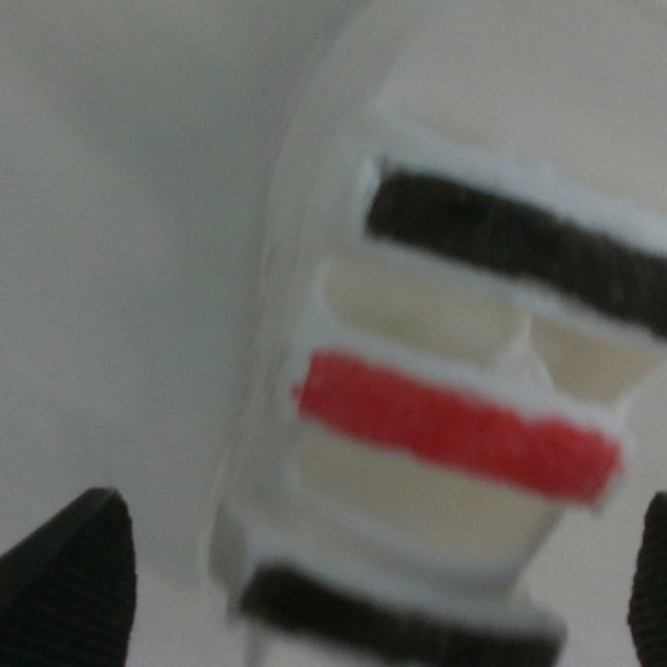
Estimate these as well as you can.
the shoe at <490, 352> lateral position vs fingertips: 1.3 cm to the right
